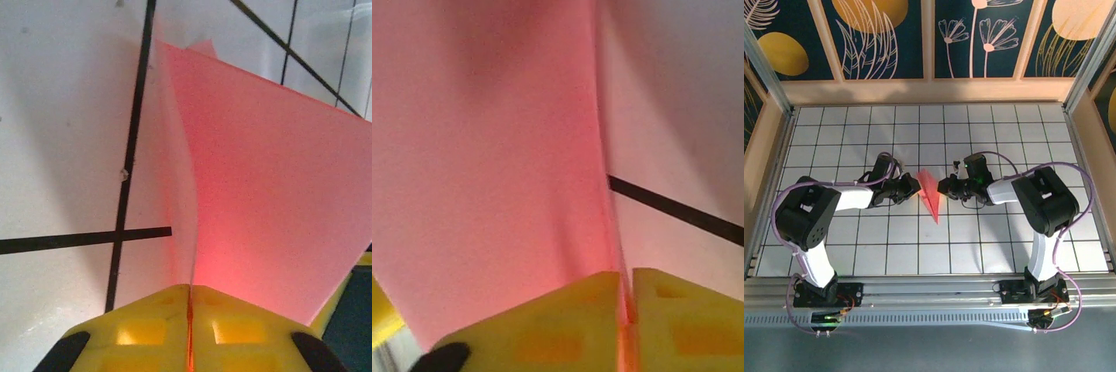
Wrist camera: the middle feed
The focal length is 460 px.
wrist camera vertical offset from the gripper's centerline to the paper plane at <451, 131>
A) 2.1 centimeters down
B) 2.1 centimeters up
B
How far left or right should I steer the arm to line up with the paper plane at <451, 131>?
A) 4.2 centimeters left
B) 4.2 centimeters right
A
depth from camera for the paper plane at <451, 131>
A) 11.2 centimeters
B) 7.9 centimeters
A
